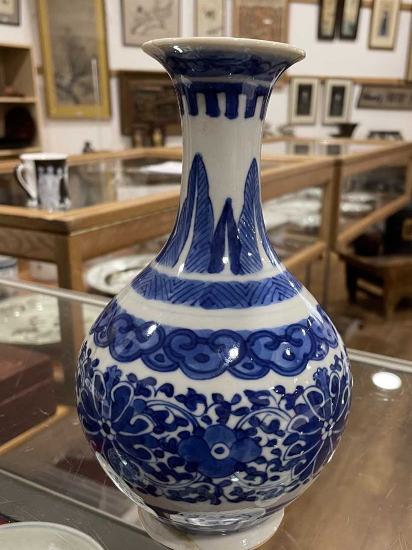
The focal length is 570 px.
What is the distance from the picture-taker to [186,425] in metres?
0.34

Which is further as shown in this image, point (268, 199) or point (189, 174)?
point (268, 199)

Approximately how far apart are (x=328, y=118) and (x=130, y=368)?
4214mm

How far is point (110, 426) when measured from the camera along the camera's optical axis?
368mm

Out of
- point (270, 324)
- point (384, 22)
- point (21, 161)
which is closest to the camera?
point (270, 324)

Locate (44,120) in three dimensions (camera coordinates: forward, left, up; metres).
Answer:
(3.74, 1.02, 0.98)

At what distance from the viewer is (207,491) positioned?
36cm

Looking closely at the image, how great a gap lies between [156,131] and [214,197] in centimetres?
356

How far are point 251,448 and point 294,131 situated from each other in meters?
4.08

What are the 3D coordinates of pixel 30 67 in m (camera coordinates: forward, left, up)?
(3.26, 0.97, 1.14)

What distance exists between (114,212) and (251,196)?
624mm

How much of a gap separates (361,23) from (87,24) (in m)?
1.90

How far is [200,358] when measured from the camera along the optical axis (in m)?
0.35

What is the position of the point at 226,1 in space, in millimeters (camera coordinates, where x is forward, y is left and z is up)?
(3859, -138, 1797)

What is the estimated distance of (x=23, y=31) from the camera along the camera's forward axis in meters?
3.60

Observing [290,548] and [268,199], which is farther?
[268,199]

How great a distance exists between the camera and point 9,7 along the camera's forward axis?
3443 millimetres

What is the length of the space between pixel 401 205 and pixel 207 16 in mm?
1857

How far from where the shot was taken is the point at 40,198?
105 cm

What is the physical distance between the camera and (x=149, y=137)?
12.6 ft

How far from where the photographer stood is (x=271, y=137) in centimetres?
279

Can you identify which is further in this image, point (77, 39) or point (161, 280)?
point (77, 39)

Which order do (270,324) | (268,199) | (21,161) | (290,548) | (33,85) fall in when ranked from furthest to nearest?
(33,85)
(268,199)
(21,161)
(290,548)
(270,324)
